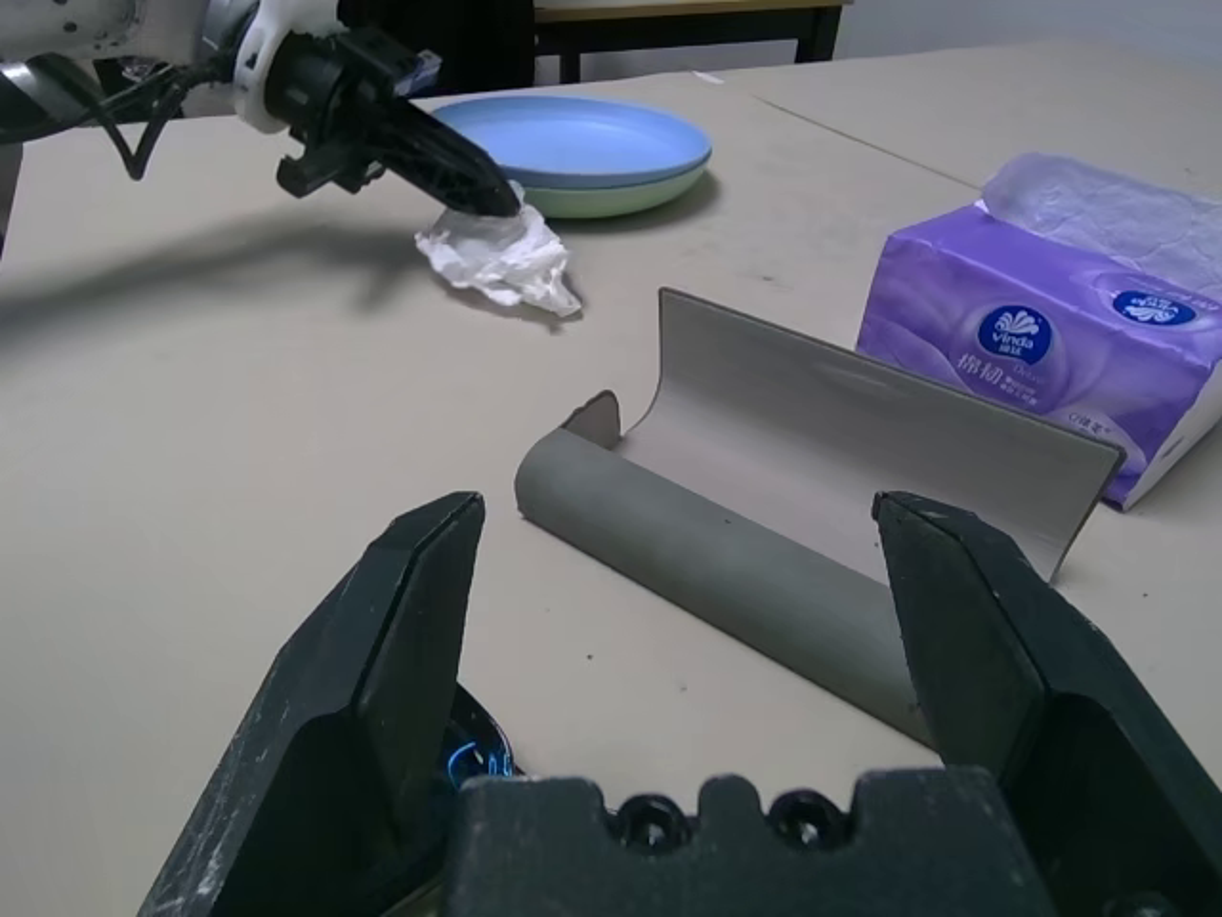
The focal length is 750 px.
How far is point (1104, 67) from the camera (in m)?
0.926
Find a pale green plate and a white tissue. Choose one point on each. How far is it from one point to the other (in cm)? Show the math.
Pale green plate: pixel (558, 201), depth ~ 41.8 cm
White tissue: pixel (510, 258), depth ~ 35.0 cm
Gap in the image plane ~ 5.4 cm
Depth gap = 41.8 - 35.0 = 6.8 cm
Distance = sqrt(gap in the image plane**2 + depth gap**2) = sqrt(5.4**2 + 6.8**2) = 8.7 cm
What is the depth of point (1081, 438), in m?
0.207
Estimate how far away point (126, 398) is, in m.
0.294
